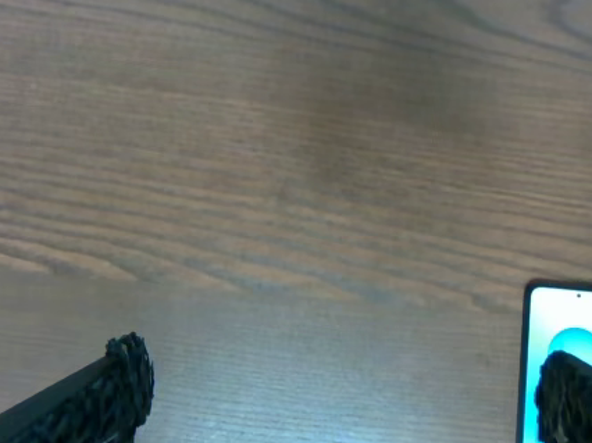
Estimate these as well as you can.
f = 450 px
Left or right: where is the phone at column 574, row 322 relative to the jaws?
Right

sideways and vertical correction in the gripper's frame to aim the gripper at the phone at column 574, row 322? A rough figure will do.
Right by 7 inches, down by 5 inches

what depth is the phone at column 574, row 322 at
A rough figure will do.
About 13 inches

